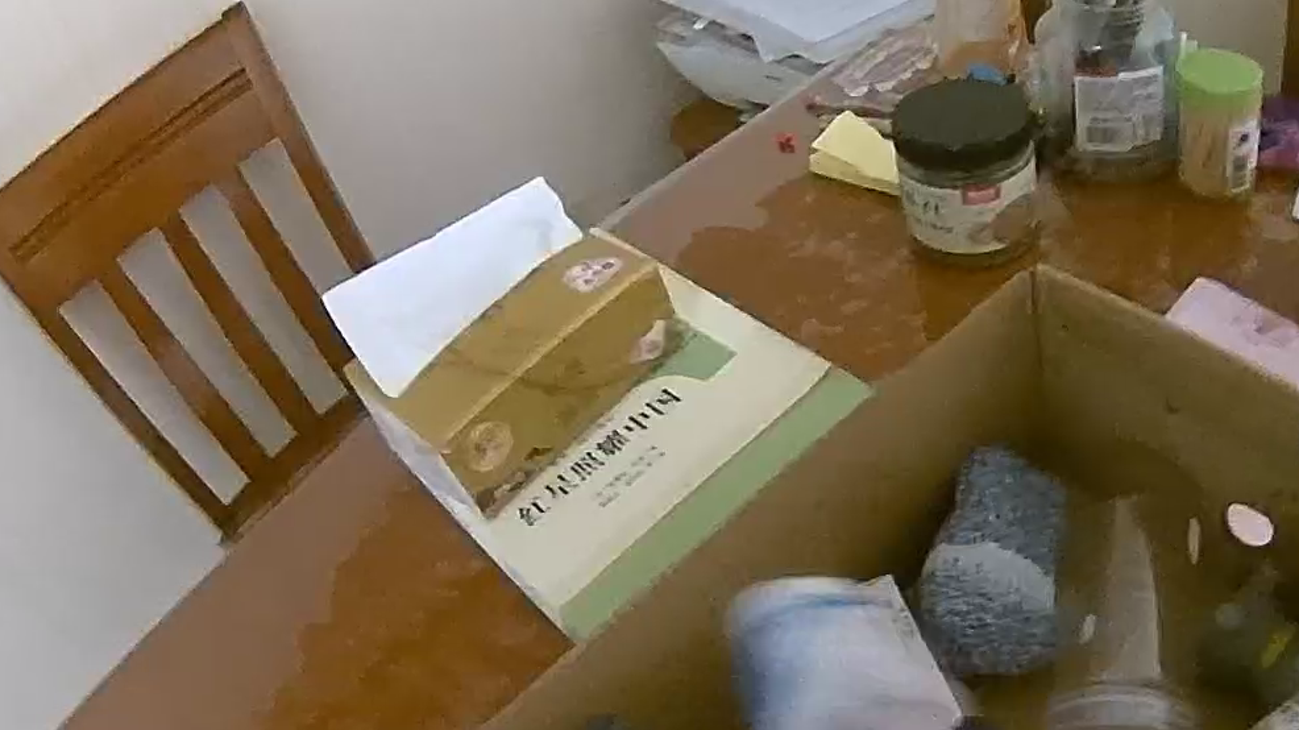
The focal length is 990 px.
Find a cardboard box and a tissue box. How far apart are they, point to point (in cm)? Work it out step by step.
Cardboard box: pixel (1069, 376), depth ≈ 35.5 cm
Tissue box: pixel (579, 334), depth ≈ 41.9 cm
Gap in the image plane ≈ 19.8 cm
Depth gap = 41.9 − 35.5 = 6.4 cm
Distance = √(gap in the image plane² + depth gap²) = √(19.8² + 6.4²) = 20.8 cm
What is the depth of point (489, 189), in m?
1.21
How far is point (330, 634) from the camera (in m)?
0.44
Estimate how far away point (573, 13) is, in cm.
116.0
